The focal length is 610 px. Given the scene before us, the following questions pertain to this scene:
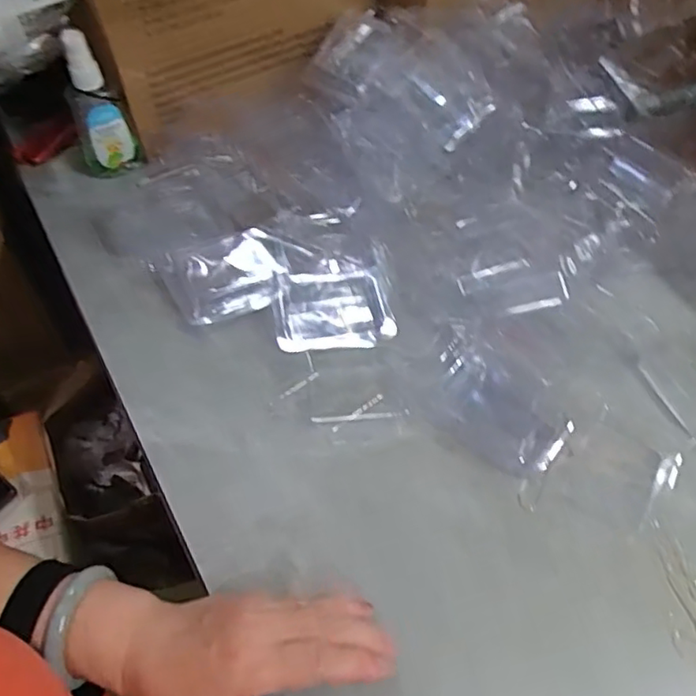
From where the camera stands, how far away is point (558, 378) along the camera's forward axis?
468 millimetres

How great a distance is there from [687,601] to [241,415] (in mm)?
326

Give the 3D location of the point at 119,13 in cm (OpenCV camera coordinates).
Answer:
(-19.6, -28.8, 52.1)

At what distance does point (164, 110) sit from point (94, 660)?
1.592 ft

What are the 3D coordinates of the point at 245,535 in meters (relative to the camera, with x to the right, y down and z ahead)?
(-0.069, 0.126, 0.408)

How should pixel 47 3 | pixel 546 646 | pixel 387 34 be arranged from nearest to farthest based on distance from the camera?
pixel 546 646 < pixel 47 3 < pixel 387 34

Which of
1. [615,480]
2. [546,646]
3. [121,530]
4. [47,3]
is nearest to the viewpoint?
[546,646]

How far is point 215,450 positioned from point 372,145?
1.019 ft

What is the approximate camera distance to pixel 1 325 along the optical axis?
751 millimetres

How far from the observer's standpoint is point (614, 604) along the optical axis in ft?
1.283

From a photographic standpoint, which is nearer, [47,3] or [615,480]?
[615,480]

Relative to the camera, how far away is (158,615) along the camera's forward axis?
1.151 feet

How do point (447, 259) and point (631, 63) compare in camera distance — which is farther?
point (631, 63)

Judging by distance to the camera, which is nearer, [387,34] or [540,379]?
[540,379]

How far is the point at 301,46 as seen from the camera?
0.619 m

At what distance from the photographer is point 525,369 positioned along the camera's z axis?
1.540 feet

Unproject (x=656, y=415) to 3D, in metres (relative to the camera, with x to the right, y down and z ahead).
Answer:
(0.236, 0.052, 0.465)

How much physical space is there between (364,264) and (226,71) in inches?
9.95

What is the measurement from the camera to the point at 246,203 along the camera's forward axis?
0.601 meters

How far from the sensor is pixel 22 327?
764 millimetres

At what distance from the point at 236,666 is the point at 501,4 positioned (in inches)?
25.31

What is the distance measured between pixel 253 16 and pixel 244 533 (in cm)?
46.6

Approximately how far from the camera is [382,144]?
0.558m
